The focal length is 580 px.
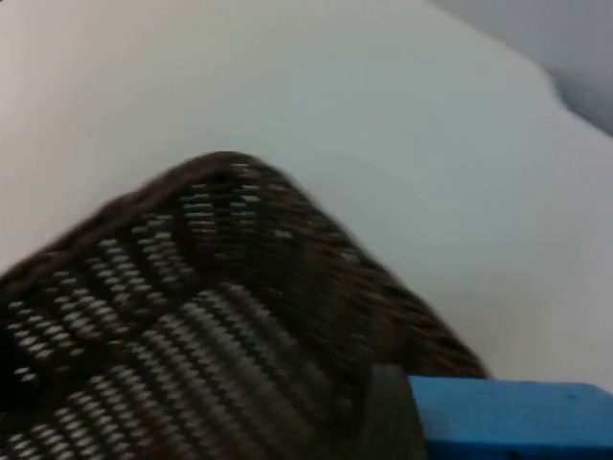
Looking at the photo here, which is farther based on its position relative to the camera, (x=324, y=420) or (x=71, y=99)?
(x=71, y=99)

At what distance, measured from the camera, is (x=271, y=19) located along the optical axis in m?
0.584

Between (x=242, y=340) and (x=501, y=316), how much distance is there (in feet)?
0.623

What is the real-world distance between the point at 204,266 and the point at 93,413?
0.399ft

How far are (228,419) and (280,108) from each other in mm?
281

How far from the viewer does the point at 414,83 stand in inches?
21.18

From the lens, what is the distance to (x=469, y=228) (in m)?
0.466

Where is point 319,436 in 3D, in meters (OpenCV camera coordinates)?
(0.009, 0.122, 0.376)

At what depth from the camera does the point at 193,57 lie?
1.849 ft

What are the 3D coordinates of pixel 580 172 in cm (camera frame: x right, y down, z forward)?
(22.7, -6.1, 48.7)

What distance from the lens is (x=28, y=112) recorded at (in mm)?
540

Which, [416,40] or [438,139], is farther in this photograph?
[416,40]

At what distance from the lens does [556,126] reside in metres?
0.509

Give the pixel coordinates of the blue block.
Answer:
(512, 417)

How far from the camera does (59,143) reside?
52.2 cm

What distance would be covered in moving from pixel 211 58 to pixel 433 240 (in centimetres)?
27.8

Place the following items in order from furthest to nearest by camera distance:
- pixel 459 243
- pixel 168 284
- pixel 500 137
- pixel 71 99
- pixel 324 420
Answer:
pixel 71 99 > pixel 500 137 > pixel 459 243 > pixel 168 284 > pixel 324 420

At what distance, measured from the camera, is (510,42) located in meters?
0.557
